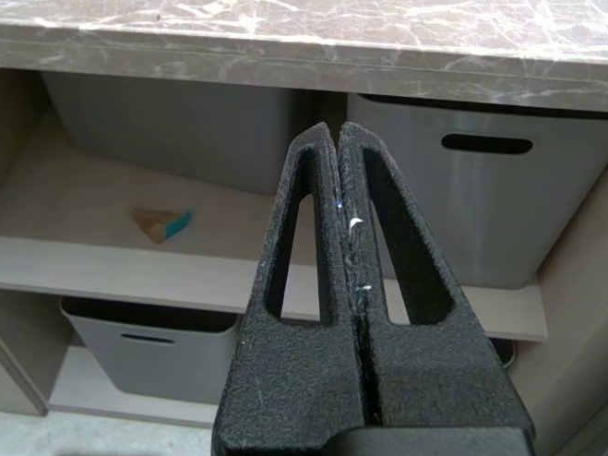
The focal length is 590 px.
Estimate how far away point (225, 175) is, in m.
0.809
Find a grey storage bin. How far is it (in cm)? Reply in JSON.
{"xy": [487, 198], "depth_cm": 58.3}
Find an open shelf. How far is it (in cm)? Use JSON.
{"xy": [82, 259], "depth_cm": 75.2}
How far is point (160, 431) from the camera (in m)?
1.034
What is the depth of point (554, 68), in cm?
34.9
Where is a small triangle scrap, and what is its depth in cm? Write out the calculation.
Location: (163, 223)
Opposite edges: (134, 223), (182, 228)
Apparent size = sqrt((182 - 134)^2 + (228 - 223)^2) = 48 px
Physical size ≈ 6.5 cm
Depth = focal length * physical size / apparent size = 590 * 6.5 / 48 = 79.9 cm
